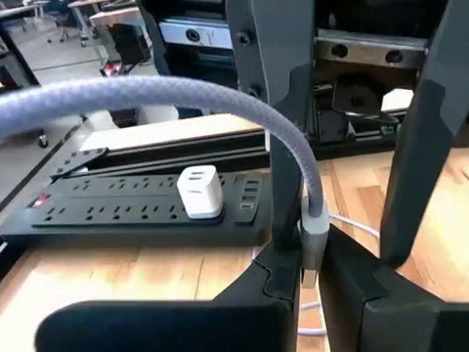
Give your best guess for how wide the white charger is. Answer in centimeters. Number only.
Answer:
3.8
Between the white charger @ (199, 191) and the black power strip @ (141, 199), what's the distance in centimeters? Number only.
Answer:
8.9
